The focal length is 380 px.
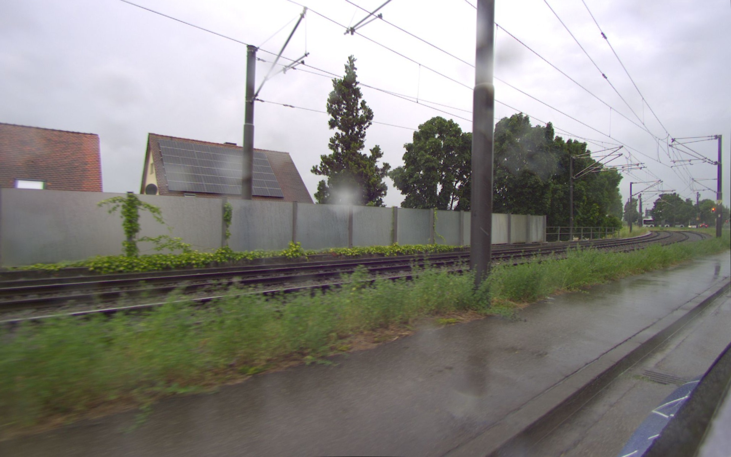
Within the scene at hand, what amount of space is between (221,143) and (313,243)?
19964mm

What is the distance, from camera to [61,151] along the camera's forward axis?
21.5m

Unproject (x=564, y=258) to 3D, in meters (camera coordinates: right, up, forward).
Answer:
(4.69, -0.75, 8.72)

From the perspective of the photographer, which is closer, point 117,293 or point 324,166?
point 117,293

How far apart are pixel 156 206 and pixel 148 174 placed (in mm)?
20680

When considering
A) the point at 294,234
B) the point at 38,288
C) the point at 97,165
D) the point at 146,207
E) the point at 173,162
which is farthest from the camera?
the point at 173,162

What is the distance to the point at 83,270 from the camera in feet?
30.1

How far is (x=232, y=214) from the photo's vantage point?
11787 millimetres

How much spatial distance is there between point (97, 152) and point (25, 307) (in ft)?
66.3

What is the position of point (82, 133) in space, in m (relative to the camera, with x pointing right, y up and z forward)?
(-17.13, 5.38, 23.27)

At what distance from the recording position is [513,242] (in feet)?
74.7

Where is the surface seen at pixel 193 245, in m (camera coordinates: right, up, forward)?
(-4.90, -0.60, 11.12)

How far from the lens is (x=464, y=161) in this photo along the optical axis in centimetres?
2256

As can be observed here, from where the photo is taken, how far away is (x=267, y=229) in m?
12.6

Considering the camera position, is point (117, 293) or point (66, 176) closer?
point (117, 293)

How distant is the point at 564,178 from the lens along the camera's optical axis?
33.3 m

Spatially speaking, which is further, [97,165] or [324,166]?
[324,166]

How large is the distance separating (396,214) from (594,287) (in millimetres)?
8543

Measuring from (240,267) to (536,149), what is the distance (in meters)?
22.4

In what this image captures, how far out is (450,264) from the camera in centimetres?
592

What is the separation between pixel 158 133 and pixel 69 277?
2198 cm

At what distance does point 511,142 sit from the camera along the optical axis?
28175 millimetres

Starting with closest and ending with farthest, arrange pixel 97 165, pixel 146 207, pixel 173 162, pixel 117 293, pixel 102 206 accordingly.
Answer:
pixel 117 293, pixel 102 206, pixel 146 207, pixel 97 165, pixel 173 162
